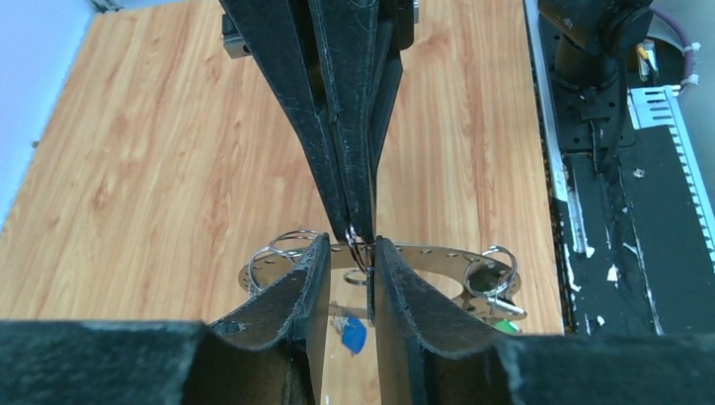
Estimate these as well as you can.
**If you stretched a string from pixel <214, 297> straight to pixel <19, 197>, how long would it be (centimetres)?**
About 38 centimetres.

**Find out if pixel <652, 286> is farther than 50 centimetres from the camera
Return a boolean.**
false

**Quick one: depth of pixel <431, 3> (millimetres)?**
Maybe 572 millimetres.

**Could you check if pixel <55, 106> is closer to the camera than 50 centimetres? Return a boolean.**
false

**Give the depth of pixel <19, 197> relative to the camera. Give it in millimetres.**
Close to 606 millimetres.

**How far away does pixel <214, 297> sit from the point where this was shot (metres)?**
Approximately 0.47 metres.

